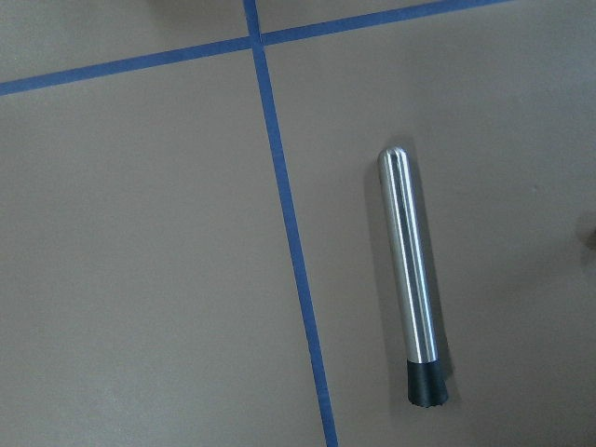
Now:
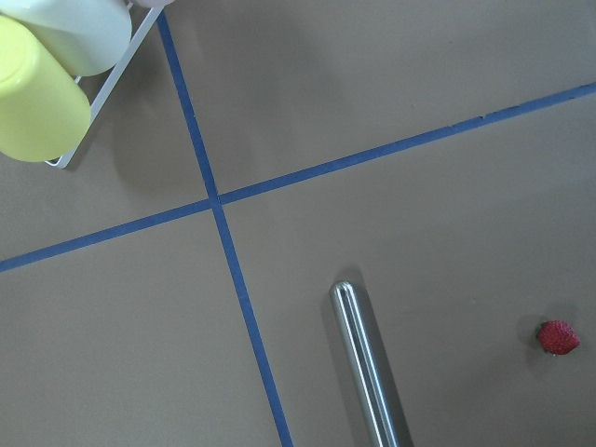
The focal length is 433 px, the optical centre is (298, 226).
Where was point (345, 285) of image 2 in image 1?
[397, 150]
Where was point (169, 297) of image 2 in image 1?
[193, 146]
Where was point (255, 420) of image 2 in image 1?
[277, 292]
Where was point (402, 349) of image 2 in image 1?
[448, 233]
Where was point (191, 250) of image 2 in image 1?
[223, 94]
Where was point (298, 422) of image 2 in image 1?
[324, 299]
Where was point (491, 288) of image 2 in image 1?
[555, 176]
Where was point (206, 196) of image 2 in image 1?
[246, 34]
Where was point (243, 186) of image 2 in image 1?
[291, 27]
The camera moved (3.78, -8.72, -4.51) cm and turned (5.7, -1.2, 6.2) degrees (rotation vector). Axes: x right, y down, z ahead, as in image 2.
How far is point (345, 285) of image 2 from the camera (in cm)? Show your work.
Match in image 1: (397, 150)
Lens distortion: small
Without the rotation = (397, 150) rotated by (-5.7, 1.2, -6.2) degrees = (399, 183)
Parallax in y = 183 - 285 = -102 px
Pixels from centre = 183 - 226 = -43 px
Depth = (focal length · move down - pixels from centre · move ahead) / parallax = (433 · (-8.72) - (-43) · (-4.51)) / (-102) = (-3775.76 - 193.93) / (-102) = -3969.69 / (-102) = 38.9 cm
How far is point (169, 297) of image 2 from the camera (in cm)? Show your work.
Match in image 1: (193, 146)
Lens distortion: small
Without the rotation = (193, 146) rotated by (-5.7, 1.2, -6.2) degrees = (198, 201)
Parallax in y = 201 - 297 = -96 px
Pixels from centre = 201 - 226 = -25 px
Depth = (focal length · move down - pixels from centre · move ahead) / parallax = (433 · (-8.72) - (-25) · (-4.51)) / (-96) = (-3775.76 - 112.75) / (-96) = -3888.51 / (-96) = 40.5 cm
